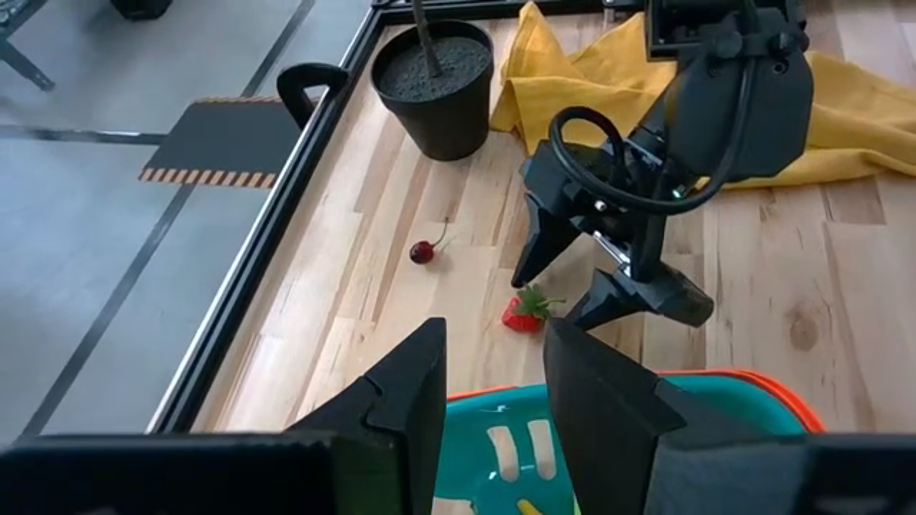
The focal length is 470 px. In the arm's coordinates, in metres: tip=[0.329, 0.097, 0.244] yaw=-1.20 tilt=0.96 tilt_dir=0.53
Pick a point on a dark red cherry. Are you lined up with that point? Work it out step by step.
Dark red cherry: pixel (422, 251)
Spot straight below the gripper: (558, 493)
Gap right in the image ≈ -0.098 m
Gap up in the image ≈ 0.202 m
Image right, in the arm's axes = (cos(yaw), sin(yaw)) = (cos(-1.20), sin(-1.20)) = (0.362, -0.932)
Image up, in the arm's axes = (-sin(yaw), cos(yaw)) = (0.932, 0.362)
Move = gap right * image right + gap up * image up = -0.098 * (0.362, -0.932) + 0.202 * (0.932, 0.362) = (0.153, 0.164) m
Target = tip + move = (0.329, 0.097) + (0.153, 0.164) = (0.482, 0.261) m
Distance to move = sqrt(0.153^2 + 0.164^2) = 0.224 m
Lined up (within 0.02 m)? 0.224 >= 0.02, so no
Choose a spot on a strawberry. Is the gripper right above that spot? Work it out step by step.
Strawberry: pixel (528, 309)
Spot straight below the gripper: (558, 493)
Gap right in the image ≈ -0.007 m
Gap up in the image ≈ 0.126 m
Image right, in the arm's axes = (cos(yaw), sin(yaw)) = (cos(-1.20), sin(-1.20)) = (0.362, -0.932)
Image up, in the arm's axes = (-sin(yaw), cos(yaw)) = (0.932, 0.362)
Move = gap right * image right + gap up * image up = -0.007 * (0.362, -0.932) + 0.126 * (0.932, 0.362) = (0.115, 0.052) m
Target = tip + move = (0.329, 0.097) + (0.115, 0.052) = (0.444, 0.149) m
Distance to move = sqrt(0.115^2 + 0.052^2) = 0.126 m
Lined up (within 0.02 m)? 0.126 >= 0.02, so no
